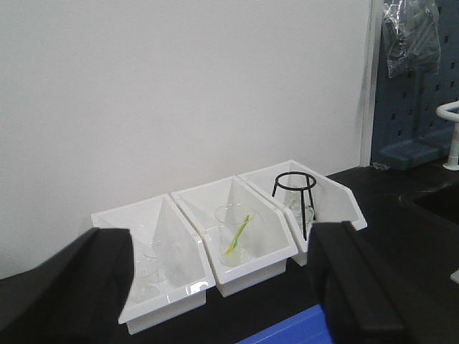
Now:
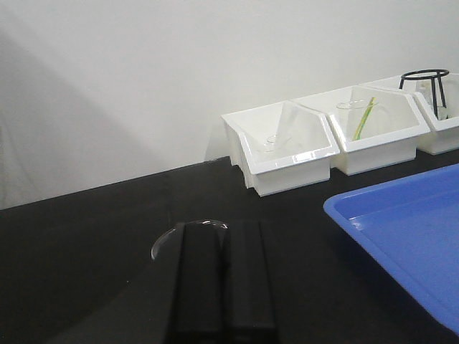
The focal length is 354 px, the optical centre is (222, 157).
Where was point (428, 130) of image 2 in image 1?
[296, 251]
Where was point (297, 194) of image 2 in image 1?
[172, 331]
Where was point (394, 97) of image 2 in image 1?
[267, 212]
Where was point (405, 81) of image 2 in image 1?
[278, 188]
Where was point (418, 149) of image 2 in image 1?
[288, 256]
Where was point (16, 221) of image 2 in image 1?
out of view
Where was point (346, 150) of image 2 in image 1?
[221, 281]
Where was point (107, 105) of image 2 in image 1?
out of view
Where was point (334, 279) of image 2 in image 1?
out of view
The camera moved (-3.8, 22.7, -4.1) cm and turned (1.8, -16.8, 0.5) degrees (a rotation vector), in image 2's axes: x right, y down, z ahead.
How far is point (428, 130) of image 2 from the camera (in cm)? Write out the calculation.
Match in image 1: (296, 251)
Lens distortion: small
With the camera's turn undone = (296, 251) rotated by (-1.8, 16.8, -0.5) degrees = (417, 274)
Parallax in y = 274 - 130 = 144 px
Pixels from centre = 274 - 157 = 117 px
Depth = (focal length × move down - pixels from centre × move ahead) / parallax = (354 × 22.7 - 117 × (-4.1)) / 144 = (8035.8 - (-479.7)) / 144 = 8515.5 / 144 = 59.1 cm
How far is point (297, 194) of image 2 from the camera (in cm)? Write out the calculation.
Match in image 1: (172, 331)
Lens distortion: small
With the camera's turn undone = (172, 331) rotated by (-1.8, 16.8, -0.5) degrees = (278, 346)
Parallax in y = 346 - 194 = 152 px
Pixels from centre = 346 - 157 = 189 px
Depth = (focal length × move down - pixels from centre × move ahead) / parallax = (354 × 22.7 - 189 × (-4.1)) / 152 = (8035.8 - (-774.9)) / 152 = 8810.7 / 152 = 58.0 cm
